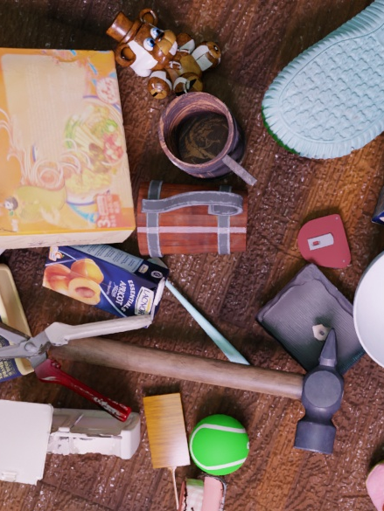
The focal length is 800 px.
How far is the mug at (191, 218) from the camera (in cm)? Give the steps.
Edges: (136, 218), (246, 218)
Physical size across the line of sight ~ 11.5 cm
Size in the image = 246 - 136 = 110 px
Distance = focal length * physical size / size in the image = 800 * 11.5 / 110 = 83.6 cm
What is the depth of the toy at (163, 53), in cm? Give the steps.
Edges: (106, 32), (202, 82)
Physical size across the line of sight ~ 11.5 cm
Size in the image = sqrt((202 - 106)**2 + (82 - 32)**2) = 108 px
Distance = focal length * physical size / size in the image = 800 * 11.5 / 108 = 85.2 cm
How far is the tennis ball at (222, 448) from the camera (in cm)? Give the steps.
Edges: (219, 413), (219, 476)
Physical size across the line of sight ~ 6.8 cm
Size in the image = 476 - 413 = 63 px
Distance = focal length * physical size / size in the image = 800 * 6.8 / 63 = 86.3 cm
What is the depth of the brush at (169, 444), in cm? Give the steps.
Edges: (161, 395), (178, 510)
Physical size across the line of sight ~ 13.2 cm
Size in the image = sqrt((178 - 161)**2 + (510 - 395)**2) = 116 px
Distance = focal length * physical size / size in the image = 800 * 13.2 / 116 = 91.0 cm
